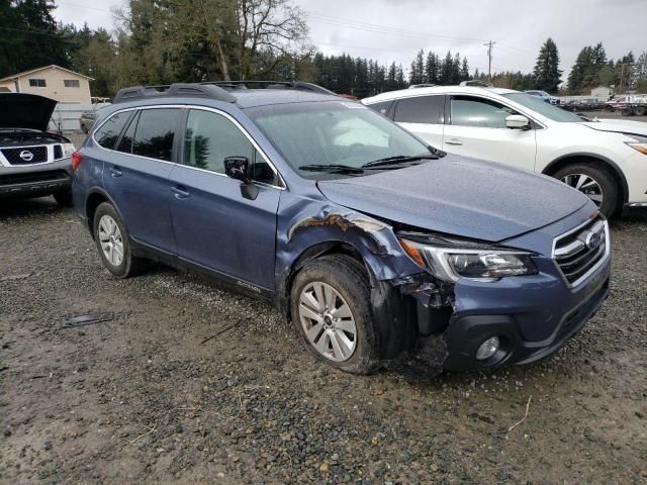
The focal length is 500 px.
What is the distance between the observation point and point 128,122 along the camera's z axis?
15.3 ft

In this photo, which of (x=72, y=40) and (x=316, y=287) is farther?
(x=72, y=40)

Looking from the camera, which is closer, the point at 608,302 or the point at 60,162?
the point at 608,302

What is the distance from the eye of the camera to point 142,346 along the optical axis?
3611mm

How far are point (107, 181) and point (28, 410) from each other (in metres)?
2.38

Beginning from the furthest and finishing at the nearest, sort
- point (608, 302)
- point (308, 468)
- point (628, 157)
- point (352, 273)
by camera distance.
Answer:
1. point (628, 157)
2. point (608, 302)
3. point (352, 273)
4. point (308, 468)

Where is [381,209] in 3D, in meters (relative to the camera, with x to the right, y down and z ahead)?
(0.32, -0.18, 2.80)

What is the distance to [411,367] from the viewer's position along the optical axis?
2779 mm

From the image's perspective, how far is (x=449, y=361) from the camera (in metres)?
2.63

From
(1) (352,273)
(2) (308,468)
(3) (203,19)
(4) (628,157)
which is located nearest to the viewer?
(2) (308,468)

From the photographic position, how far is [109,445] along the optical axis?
2568mm

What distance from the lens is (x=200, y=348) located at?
354cm

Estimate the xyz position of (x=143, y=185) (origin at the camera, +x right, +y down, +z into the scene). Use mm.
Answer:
(-1521, -482, 4250)

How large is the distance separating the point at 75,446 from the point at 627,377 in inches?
123

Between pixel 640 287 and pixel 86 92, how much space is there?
2635 inches

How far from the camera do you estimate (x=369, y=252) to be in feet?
9.07

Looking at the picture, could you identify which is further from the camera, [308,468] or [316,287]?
[316,287]

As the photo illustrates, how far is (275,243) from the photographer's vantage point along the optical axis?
10.6 ft

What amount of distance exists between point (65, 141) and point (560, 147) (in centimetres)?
760

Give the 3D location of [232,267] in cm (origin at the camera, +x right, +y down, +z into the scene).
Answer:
(-66, 18, 362)

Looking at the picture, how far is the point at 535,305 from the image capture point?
254 cm

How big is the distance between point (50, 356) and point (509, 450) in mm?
3018

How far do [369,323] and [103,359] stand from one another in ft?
6.27
